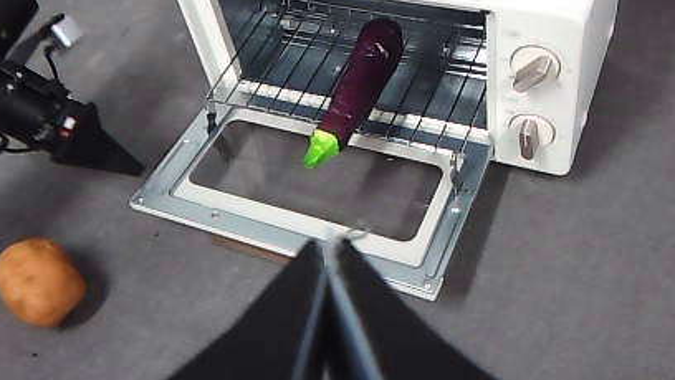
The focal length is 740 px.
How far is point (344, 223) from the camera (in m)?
0.681
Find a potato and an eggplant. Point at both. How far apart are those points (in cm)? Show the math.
Potato: pixel (40, 285), depth: about 61.9 cm
Eggplant: pixel (374, 58), depth: about 65.2 cm
Gap in the image plane: about 33.7 cm
Depth gap = 65.2 - 61.9 = 3.3 cm
Total distance = sqrt(gap in the image plane^2 + depth gap^2) = sqrt(33.7^2 + 3.3^2) = 33.9 cm
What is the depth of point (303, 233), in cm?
62.4
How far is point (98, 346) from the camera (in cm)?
63.1
